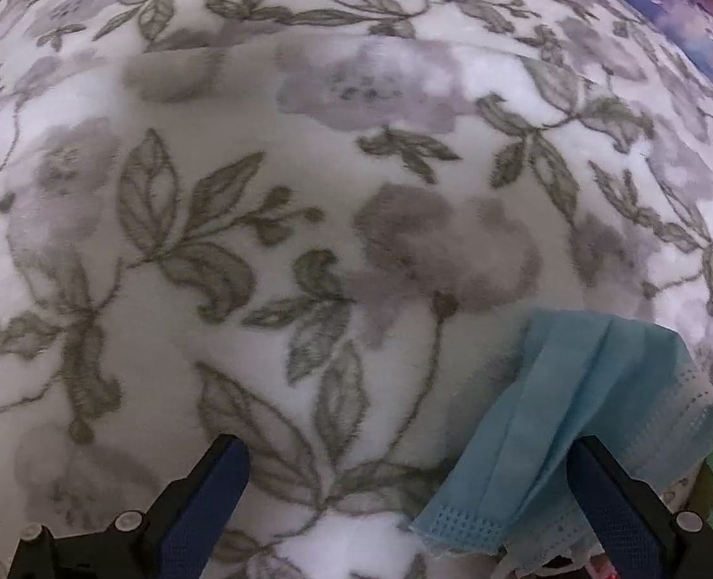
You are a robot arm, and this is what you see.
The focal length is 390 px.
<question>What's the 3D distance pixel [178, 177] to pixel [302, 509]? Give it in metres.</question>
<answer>0.123 m</answer>
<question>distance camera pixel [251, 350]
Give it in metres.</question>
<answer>0.122 m</answer>
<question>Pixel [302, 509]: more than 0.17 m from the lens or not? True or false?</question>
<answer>false</answer>
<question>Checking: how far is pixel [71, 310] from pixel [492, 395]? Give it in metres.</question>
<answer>0.156 m</answer>
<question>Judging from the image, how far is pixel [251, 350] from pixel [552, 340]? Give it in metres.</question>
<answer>0.093 m</answer>
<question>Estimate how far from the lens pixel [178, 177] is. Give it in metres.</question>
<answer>0.130 m</answer>
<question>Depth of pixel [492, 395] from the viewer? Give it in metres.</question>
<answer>0.127 m</answer>
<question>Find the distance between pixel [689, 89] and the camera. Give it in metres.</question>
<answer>0.185 m</answer>
